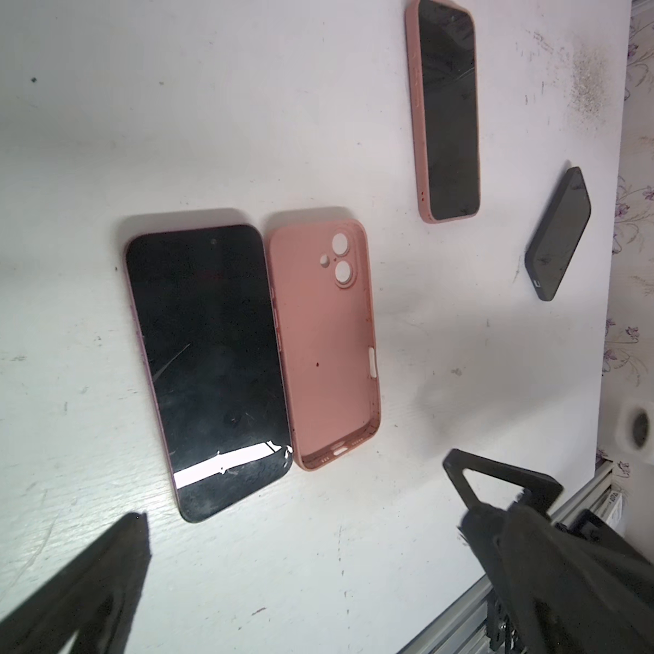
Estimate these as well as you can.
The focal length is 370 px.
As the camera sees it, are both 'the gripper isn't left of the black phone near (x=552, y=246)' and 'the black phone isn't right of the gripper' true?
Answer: no
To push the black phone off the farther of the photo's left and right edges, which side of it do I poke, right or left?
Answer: right
